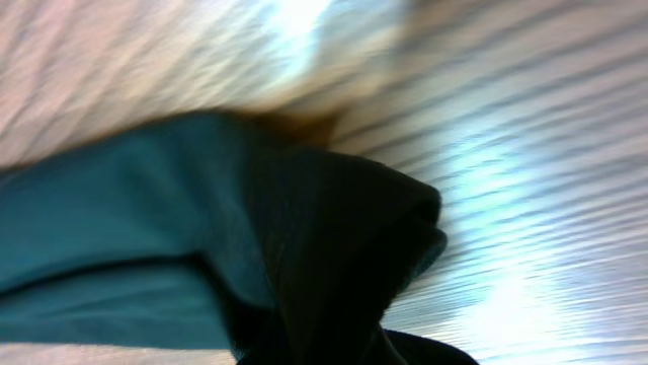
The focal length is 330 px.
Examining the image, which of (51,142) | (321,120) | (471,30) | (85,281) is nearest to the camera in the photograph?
(471,30)

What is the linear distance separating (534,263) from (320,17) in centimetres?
11.9

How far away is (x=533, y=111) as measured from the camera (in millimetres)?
93

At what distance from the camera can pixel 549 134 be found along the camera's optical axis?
0.096 metres

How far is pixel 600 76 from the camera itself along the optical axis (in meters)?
0.085

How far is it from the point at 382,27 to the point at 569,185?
0.078m

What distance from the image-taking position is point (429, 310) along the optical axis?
6.15 inches

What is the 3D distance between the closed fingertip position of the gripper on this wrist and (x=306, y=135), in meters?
0.053

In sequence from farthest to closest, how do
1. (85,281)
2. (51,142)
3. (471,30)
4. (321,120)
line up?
(85,281) > (51,142) > (321,120) > (471,30)

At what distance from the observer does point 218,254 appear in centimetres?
15.5

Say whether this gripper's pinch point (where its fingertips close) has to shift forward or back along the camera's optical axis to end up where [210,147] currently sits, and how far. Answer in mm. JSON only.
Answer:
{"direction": "forward", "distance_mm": 25}

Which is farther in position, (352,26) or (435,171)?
(435,171)

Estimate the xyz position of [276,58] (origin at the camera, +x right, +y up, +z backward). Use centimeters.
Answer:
(-1.3, 3.7, -9.8)

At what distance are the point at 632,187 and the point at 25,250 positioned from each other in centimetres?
27.7

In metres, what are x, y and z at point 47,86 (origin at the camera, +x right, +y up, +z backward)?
(-0.101, 0.035, -0.120)

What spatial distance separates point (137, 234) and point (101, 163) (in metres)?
0.041

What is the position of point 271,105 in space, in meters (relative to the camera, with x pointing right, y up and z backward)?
(-0.016, 0.025, -0.108)

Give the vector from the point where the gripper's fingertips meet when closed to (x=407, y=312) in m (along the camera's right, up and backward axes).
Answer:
(0.043, -0.030, -0.066)

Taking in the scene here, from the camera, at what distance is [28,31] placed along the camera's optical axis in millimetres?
108

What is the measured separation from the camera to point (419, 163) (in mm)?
110

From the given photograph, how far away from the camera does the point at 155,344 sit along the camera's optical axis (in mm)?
227

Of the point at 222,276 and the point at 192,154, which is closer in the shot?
the point at 192,154

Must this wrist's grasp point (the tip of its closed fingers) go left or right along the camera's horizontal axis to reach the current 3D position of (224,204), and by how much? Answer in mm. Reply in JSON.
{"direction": "left", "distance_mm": 39}

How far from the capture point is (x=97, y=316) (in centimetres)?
21.2

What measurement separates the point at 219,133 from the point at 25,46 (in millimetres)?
72

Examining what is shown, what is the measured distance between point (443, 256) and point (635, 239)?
63mm
